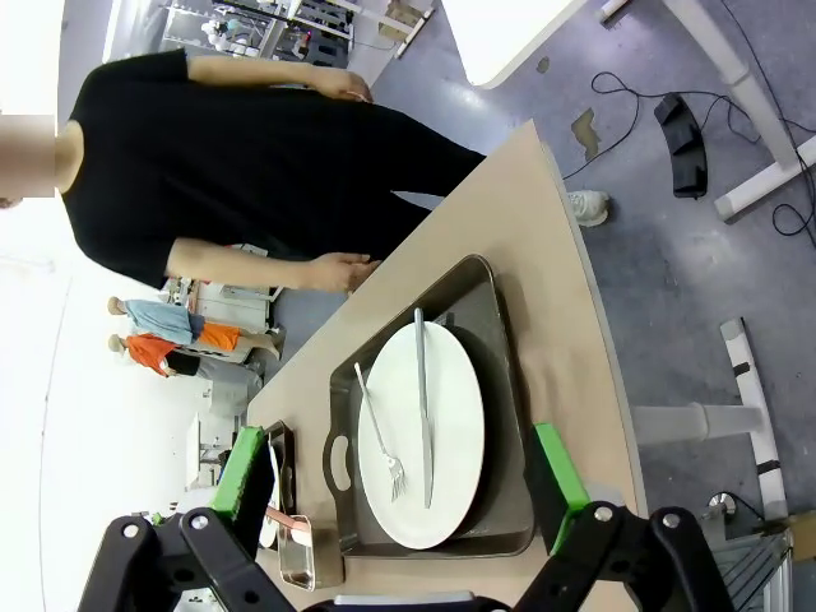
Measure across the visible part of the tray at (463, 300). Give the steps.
Actual size ≈ 29.5 cm
Opposite edges: (418, 297), (431, 557)
Apparent size = sqrt((431 - 418)^2 + (557 - 297)^2) = 260 px
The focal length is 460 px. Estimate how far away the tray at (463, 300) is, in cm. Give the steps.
Distance = focal length * actual size / apparent size = 460 * 29.5 / 260 = 52.2 cm
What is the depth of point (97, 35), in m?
2.467
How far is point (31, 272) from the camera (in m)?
3.954
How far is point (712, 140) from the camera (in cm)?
104.4
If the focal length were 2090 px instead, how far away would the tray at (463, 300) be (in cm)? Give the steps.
Distance = focal length * actual size / apparent size = 2090 * 29.5 / 260 = 237.1 cm
